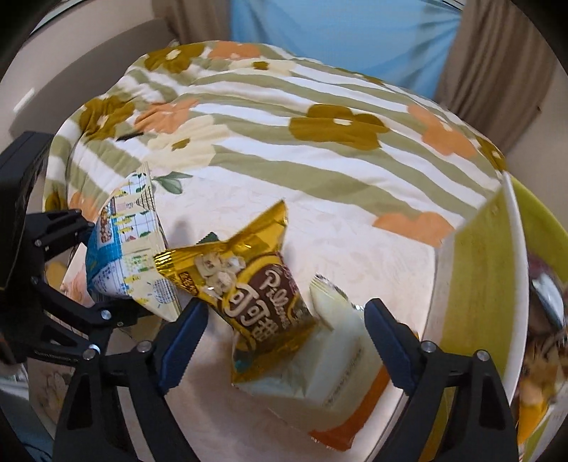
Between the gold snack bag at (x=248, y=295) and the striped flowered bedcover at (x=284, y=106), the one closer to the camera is the gold snack bag.
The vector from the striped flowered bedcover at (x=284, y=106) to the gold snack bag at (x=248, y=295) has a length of 26.2 inches.
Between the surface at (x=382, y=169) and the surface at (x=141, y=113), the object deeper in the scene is the surface at (x=141, y=113).
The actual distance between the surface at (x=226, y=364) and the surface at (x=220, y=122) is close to 24.9 inches.
